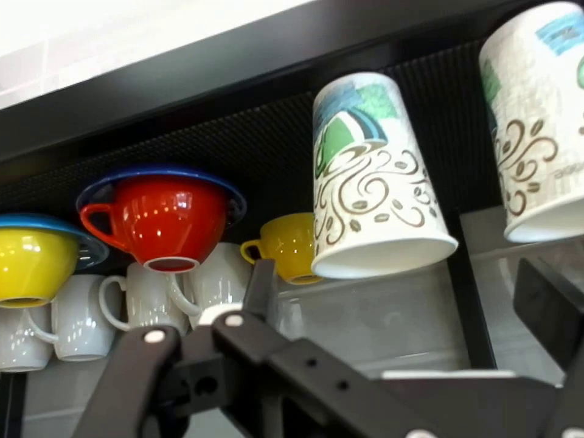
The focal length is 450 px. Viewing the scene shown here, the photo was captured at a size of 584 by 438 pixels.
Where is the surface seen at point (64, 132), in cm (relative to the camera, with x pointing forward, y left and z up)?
(31.8, 15.6, 6.0)

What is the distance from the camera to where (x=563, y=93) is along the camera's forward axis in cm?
21.6

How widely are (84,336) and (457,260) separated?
1.521 ft

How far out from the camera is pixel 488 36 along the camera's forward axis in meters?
0.26

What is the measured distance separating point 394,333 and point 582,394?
0.46m

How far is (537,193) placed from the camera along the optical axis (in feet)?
0.70

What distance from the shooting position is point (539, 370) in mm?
454

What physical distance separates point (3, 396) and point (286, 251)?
0.47m

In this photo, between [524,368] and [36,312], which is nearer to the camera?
[524,368]

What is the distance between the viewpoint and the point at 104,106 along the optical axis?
31.2 centimetres

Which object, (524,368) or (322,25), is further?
(524,368)

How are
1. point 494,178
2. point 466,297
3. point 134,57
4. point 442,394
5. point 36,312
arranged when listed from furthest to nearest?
point 134,57 → point 36,312 → point 466,297 → point 494,178 → point 442,394

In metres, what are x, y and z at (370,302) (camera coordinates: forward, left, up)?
(0.543, -0.096, -0.102)

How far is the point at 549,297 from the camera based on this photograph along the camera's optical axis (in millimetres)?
133

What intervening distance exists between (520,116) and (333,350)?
15.13 inches

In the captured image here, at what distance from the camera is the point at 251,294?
0.13 m

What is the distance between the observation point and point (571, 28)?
0.23 meters

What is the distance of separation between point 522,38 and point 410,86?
0.07 meters

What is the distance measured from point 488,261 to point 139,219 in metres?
0.38

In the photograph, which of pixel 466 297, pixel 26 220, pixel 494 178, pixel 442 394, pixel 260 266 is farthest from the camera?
pixel 466 297

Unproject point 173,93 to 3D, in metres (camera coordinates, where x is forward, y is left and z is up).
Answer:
(0.294, 0.076, 0.081)

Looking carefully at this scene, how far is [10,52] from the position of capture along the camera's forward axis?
94.9 cm

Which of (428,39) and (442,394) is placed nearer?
(442,394)
